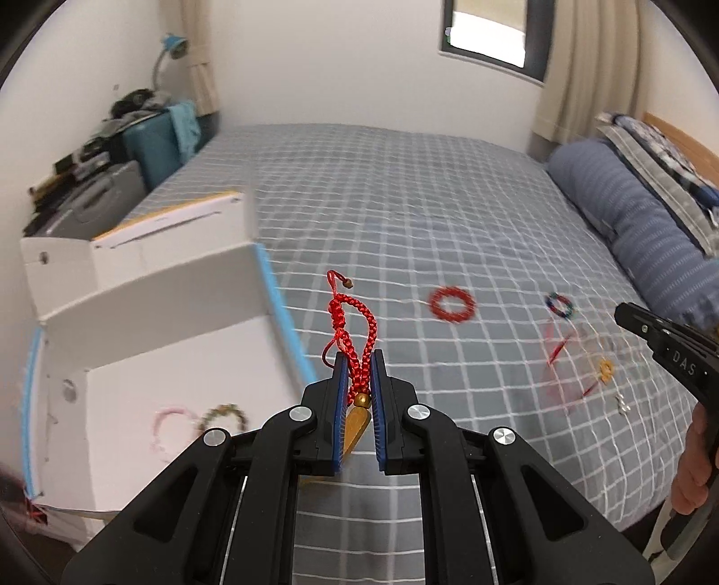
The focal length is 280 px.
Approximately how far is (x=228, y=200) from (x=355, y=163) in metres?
0.495

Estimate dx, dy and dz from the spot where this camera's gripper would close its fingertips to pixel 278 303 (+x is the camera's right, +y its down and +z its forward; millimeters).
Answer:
(-67, -28, 99)

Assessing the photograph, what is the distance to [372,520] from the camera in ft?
0.647

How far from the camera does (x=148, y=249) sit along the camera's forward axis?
402 millimetres

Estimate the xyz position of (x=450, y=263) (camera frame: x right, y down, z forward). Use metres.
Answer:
(0.170, -0.059, 0.480)

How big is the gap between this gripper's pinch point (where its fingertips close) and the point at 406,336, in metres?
0.234

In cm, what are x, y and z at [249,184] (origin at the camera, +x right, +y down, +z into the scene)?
(-30.6, -31.5, 69.7)

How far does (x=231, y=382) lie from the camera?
28.9 centimetres

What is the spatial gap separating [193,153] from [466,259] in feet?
3.524

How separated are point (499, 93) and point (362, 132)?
25.12 inches

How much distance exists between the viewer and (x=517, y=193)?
77.7 cm

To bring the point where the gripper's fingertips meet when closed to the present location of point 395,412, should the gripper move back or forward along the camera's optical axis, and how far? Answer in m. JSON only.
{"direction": "back", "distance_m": 0.052}

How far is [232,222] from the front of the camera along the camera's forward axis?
467 mm

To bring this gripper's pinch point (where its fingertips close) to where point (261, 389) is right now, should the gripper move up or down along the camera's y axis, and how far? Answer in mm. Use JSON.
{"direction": "down", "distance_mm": 71}

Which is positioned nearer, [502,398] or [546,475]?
[546,475]

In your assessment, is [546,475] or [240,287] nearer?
[546,475]

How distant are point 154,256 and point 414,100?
1.080 m

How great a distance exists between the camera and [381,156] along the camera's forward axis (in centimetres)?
85.2

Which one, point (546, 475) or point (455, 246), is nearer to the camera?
point (546, 475)

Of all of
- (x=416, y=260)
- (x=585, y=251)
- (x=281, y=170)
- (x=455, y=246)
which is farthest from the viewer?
(x=281, y=170)

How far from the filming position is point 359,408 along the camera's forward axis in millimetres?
109

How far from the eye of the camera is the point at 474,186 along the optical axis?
77.3 centimetres

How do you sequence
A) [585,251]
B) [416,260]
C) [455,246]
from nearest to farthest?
[416,260]
[455,246]
[585,251]

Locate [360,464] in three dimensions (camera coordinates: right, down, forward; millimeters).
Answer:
(3, 169, 241)

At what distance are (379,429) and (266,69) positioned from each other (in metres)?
1.312

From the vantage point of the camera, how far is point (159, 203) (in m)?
0.642

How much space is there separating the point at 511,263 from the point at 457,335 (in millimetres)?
261
